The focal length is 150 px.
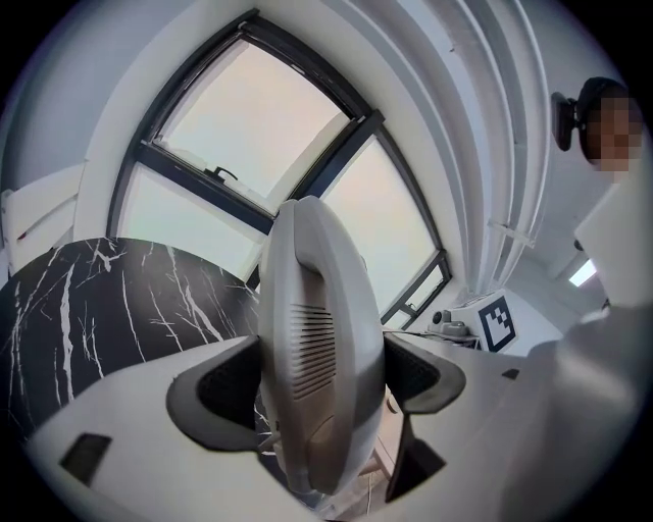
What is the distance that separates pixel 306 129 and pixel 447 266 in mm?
2320

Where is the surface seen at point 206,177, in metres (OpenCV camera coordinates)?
(-0.547, -0.389, 0.565)

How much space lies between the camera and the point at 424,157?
0.716 metres

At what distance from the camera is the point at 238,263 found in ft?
2.811

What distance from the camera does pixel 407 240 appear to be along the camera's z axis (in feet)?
4.379

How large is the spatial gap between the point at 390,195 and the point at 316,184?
61.6 centimetres

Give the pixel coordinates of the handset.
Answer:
(311, 307)

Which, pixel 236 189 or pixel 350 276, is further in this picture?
pixel 236 189

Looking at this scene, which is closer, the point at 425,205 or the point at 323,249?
the point at 323,249

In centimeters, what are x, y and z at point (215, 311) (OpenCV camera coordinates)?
(-29.4, 13.7, 35.7)

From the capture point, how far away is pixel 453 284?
6.616 feet

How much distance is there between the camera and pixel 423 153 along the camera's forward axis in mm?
692

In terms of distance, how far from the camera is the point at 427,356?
0.210ft

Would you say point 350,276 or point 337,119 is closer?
point 350,276

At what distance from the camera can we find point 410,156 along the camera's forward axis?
0.805 meters

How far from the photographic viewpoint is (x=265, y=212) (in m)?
0.765

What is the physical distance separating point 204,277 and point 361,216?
0.966 metres

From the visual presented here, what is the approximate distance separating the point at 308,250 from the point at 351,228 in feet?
3.285
